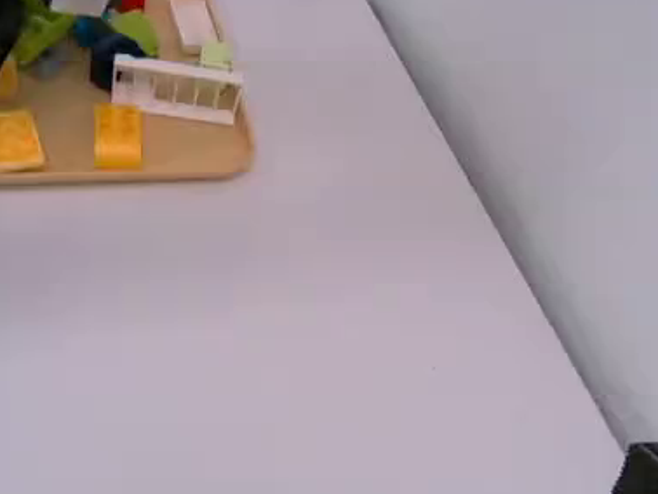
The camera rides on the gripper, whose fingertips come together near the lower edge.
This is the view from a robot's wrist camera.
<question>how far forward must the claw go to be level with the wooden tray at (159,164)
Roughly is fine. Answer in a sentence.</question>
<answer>Along where the gripper points, the separation between its tips and the wooden tray at (159,164) is 16 in.</answer>
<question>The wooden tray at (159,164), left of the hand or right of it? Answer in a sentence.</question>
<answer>To bring the tool in line with the wooden tray at (159,164), nudge it left.</answer>
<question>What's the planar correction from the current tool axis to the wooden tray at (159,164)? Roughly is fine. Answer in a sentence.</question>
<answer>The alignment correction needed for the wooden tray at (159,164) in the gripper frame is 4 in left and 4 in down.</answer>
